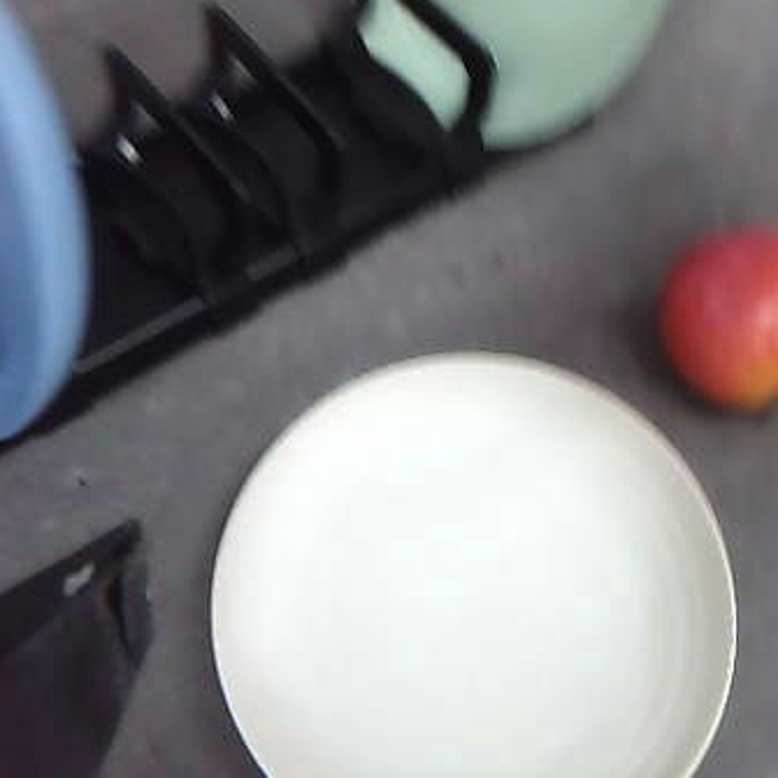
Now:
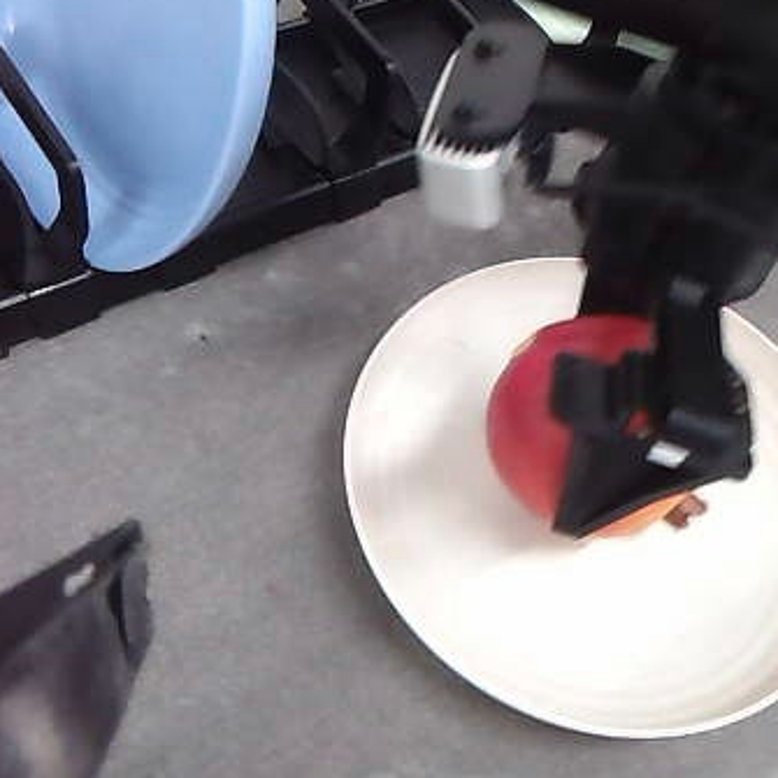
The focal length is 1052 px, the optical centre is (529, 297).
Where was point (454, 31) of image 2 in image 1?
[311, 133]
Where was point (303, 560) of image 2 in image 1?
[184, 711]
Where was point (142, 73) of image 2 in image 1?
out of view
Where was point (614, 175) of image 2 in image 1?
moved
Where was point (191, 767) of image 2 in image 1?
out of view
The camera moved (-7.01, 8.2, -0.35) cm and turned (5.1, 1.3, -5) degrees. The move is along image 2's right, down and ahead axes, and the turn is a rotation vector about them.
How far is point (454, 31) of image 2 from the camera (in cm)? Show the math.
Match in image 1: (311, 133)
Lens distortion: small
Corrected for the turn = (311, 133) rotated by (-5.1, -1.3, 5) degrees = (299, 208)
Shift in y = 208 - 31 = 177 px
Pixels from centre = 208 - 297 = -89 px
Depth = (focal length · move down - pixels from centre · move ahead) / shift = (1052 · 8.2 - (-89) · (-0.35)) / 177 = (8626.4 - 31.15) / 177 = 8595.25 / 177 = 48.6 cm
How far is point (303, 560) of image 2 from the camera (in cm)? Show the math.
Match in image 1: (184, 711)
Lens distortion: small
Corrected for the turn = (184, 711) rotated by (-5.1, -1.3, 5) degrees = (102, 792)
Shift in y = 792 - 560 = 232 px
Pixels from centre = 792 - 297 = 495 px
Depth = (focal length · move down - pixels from centre · move ahead) / shift = (1052 · 8.2 - 495 · (-0.35)) / 232 = (8626.4 - (-173.25)) / 232 = 8799.65 / 232 = 37.9 cm
